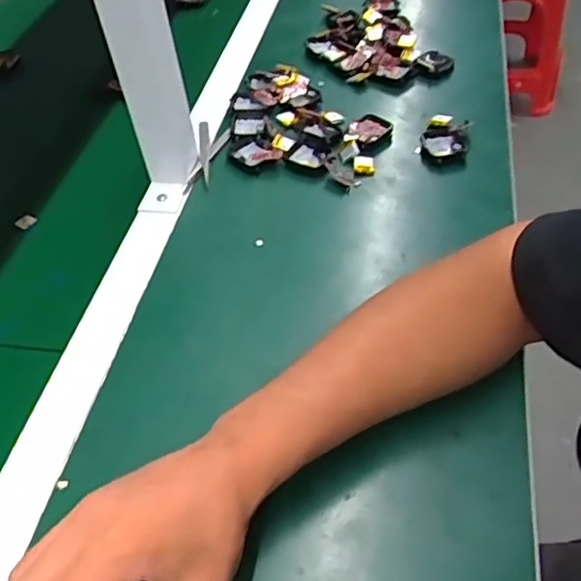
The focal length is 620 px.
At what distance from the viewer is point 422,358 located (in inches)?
14.57

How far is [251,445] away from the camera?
33.5cm

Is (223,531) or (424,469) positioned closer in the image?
(223,531)

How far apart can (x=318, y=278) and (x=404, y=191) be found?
0.407 ft

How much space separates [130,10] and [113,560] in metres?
0.393

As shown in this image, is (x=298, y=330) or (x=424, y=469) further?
(x=298, y=330)

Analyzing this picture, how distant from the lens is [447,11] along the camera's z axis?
2.496 feet

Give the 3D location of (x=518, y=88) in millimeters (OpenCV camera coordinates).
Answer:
(587, -520, 1576)

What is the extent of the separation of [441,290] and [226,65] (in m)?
1.038

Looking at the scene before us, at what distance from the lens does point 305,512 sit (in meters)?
0.377

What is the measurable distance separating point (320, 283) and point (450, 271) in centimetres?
12.9

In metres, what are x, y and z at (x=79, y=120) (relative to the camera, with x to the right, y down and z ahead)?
(-0.289, -0.233, 0.844)

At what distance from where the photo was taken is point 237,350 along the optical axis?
0.477 m

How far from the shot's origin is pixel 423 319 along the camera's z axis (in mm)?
376

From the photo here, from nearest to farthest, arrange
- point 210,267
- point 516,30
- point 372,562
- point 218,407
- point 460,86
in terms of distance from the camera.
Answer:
point 372,562, point 218,407, point 210,267, point 460,86, point 516,30

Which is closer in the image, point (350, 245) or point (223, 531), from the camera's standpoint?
point (223, 531)

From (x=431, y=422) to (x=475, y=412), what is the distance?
0.099 ft

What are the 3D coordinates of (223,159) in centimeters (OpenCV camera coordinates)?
(-6.5, -12.8, 59.8)

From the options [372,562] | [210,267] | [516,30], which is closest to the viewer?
[372,562]

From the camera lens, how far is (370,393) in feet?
1.187

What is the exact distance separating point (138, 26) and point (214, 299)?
0.735ft

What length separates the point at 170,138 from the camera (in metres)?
0.558

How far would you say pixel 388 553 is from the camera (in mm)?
358
